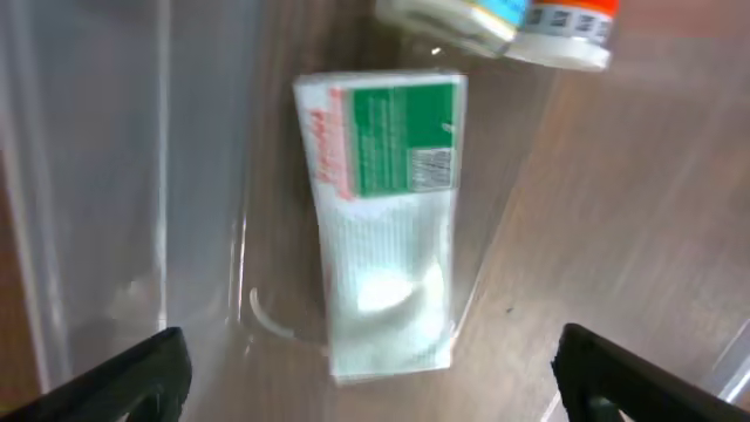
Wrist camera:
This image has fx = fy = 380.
1. from the fingertips, is the white cap under 6.1 cm away
no
2. What do the fingertips have to move, sideways, up/down and forward/back, to reach the green label? (Unit: centimeters)
0.9 cm right, 4.7 cm up, 4.6 cm forward
